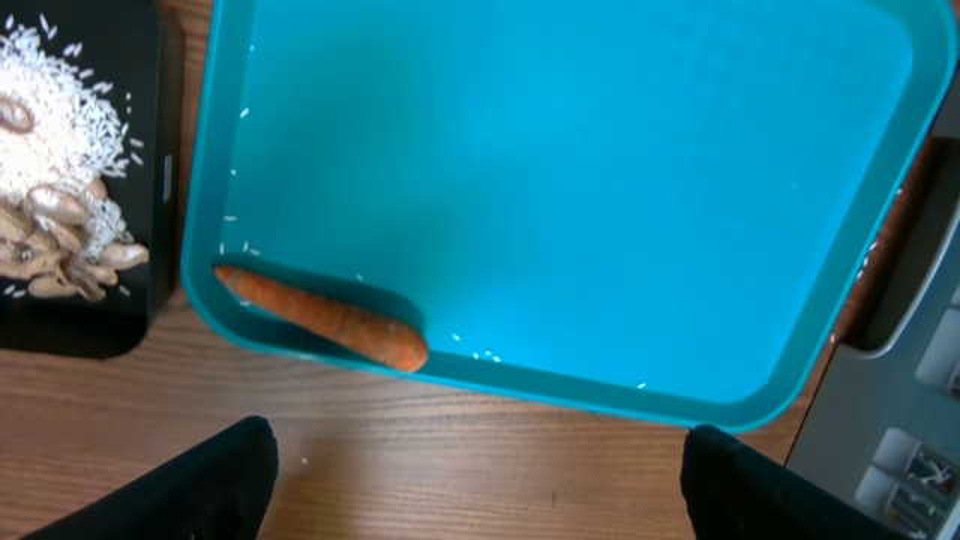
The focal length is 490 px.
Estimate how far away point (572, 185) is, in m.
0.294
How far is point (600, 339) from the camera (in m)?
0.327
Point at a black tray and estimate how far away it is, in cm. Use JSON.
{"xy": [131, 38], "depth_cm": 23.9}
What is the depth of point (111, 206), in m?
0.258
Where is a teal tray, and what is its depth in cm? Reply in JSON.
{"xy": [581, 179], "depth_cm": 29.4}
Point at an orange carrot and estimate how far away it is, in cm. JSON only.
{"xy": [357, 329], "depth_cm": 27.3}
